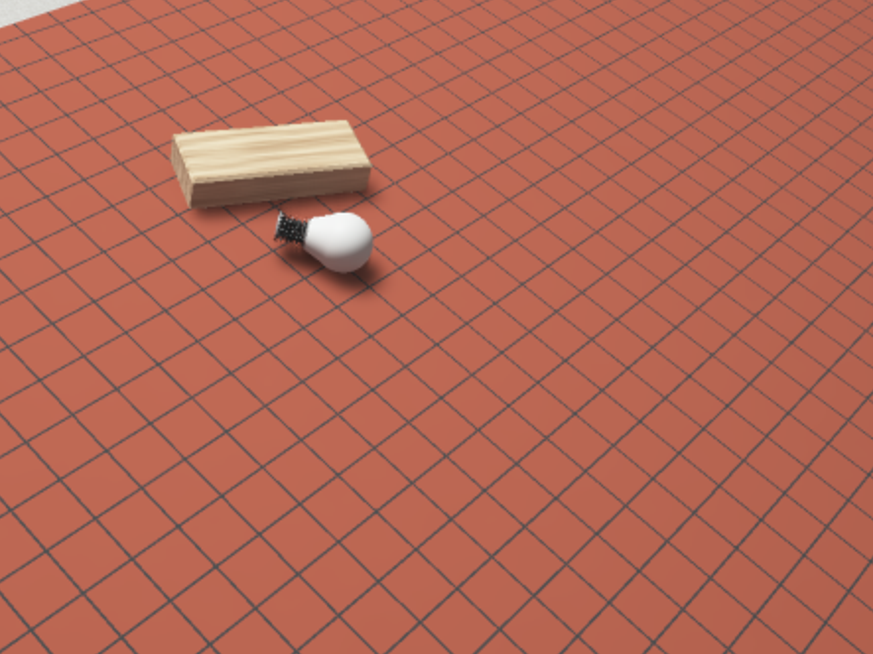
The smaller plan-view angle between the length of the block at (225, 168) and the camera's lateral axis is 24 deg.
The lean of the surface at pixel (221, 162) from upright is 90 deg.
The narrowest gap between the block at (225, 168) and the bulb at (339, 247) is 1.9 cm.
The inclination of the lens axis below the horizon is 46 deg.
